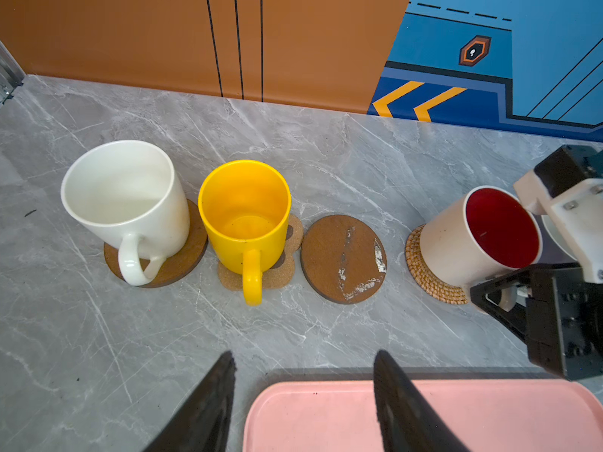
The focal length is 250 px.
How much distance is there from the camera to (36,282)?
27.3 centimetres

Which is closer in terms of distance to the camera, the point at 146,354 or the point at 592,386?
the point at 146,354

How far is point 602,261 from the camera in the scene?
0.534 feet

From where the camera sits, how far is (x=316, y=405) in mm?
251

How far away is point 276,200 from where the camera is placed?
0.887 ft

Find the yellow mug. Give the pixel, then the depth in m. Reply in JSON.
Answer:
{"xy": [244, 219], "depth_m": 0.314}

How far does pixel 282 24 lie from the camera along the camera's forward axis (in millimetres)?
370

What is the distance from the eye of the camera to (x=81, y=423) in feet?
0.747

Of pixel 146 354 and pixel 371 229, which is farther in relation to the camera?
pixel 371 229

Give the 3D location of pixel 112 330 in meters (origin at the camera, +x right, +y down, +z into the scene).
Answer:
(-0.191, 0.099, 0.262)

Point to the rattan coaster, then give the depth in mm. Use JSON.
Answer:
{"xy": [422, 269], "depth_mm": 327}

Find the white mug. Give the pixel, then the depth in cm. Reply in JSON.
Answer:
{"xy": [125, 196], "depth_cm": 26.1}

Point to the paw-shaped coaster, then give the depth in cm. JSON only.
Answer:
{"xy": [230, 280], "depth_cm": 29.2}

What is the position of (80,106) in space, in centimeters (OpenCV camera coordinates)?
(-33.5, -17.1, 38.8)

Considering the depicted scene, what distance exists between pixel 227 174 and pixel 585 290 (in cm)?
28.5

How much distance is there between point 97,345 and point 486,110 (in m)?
0.689

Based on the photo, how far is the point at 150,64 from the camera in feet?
1.376

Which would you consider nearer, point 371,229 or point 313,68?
point 371,229

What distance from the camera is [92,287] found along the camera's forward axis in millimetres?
278

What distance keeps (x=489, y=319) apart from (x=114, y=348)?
42.4 cm

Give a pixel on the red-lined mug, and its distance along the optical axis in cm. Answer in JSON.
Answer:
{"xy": [461, 242], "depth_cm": 24.6}

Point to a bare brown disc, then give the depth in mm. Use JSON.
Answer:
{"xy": [342, 258], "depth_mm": 315}

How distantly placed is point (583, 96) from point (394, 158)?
0.395m
